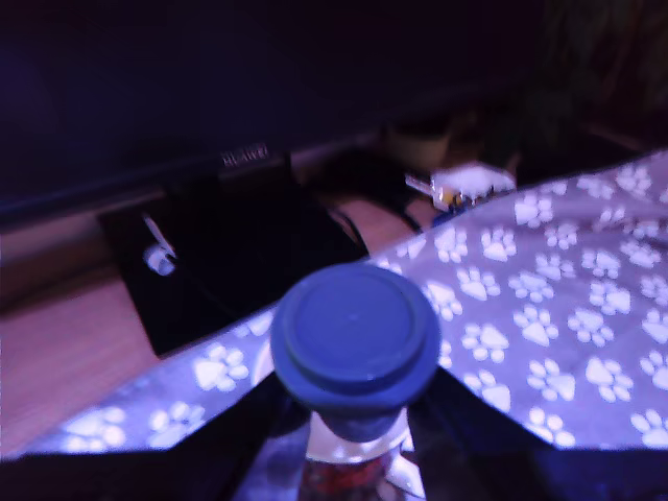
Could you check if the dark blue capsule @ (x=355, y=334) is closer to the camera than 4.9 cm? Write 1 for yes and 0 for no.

0

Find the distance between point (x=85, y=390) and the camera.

30.1 cm

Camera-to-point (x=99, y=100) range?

23.6 cm

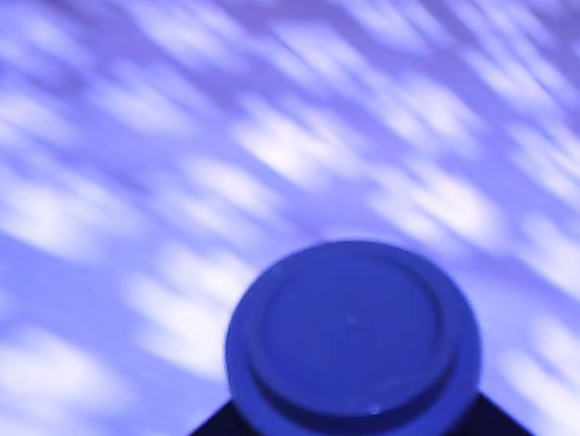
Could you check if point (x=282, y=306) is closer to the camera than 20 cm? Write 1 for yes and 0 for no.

1

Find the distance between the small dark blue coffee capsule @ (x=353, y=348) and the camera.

8.4 cm

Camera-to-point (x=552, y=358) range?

16.4 cm

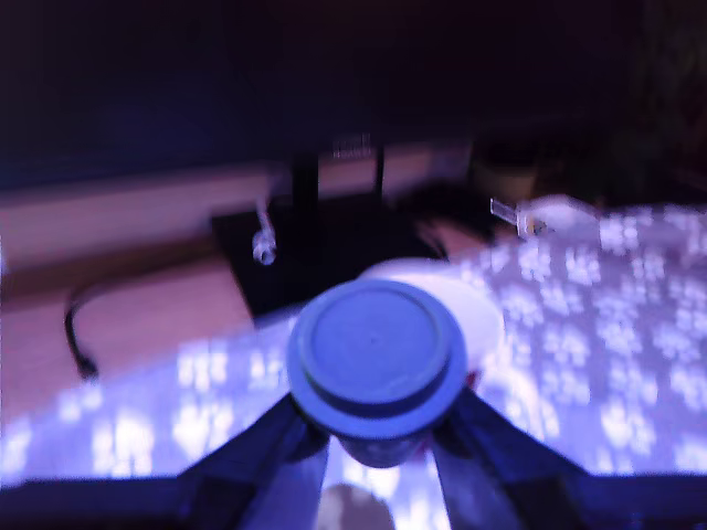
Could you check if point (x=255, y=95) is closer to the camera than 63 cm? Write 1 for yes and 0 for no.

1

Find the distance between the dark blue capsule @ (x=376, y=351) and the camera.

8.8 cm

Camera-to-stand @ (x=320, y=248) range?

44.8 cm

